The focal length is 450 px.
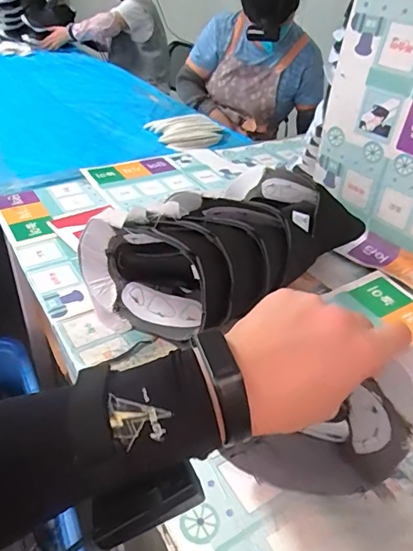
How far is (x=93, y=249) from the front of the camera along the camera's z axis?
710 millimetres

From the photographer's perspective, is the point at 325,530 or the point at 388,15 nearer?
the point at 325,530

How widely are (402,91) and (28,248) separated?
737mm

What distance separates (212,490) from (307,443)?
11.8 centimetres

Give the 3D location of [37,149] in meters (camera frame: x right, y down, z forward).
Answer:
(-0.475, -0.353, 1.244)

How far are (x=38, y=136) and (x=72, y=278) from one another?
0.751 m

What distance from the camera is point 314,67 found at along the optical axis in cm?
162.3

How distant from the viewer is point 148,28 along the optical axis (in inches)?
90.23

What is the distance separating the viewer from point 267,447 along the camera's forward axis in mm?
519

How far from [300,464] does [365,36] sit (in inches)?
27.72

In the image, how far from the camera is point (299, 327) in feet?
0.917

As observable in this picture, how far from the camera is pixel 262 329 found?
28.7cm

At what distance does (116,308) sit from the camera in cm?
71.1

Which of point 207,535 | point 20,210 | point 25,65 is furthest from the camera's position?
point 25,65

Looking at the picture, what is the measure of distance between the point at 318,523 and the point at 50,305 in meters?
0.500

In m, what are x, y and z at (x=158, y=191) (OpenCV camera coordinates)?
(-0.115, -0.204, 1.072)

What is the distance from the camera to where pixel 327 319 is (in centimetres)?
28.0

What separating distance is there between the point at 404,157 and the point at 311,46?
1012 mm

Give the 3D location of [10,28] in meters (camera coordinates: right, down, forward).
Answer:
(-1.076, -1.359, 2.397)

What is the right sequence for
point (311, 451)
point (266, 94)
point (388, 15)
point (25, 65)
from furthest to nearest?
point (25, 65), point (266, 94), point (388, 15), point (311, 451)

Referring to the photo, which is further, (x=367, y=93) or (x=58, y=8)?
(x=58, y=8)

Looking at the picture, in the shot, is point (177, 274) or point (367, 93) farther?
point (367, 93)

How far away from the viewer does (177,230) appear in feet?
2.056
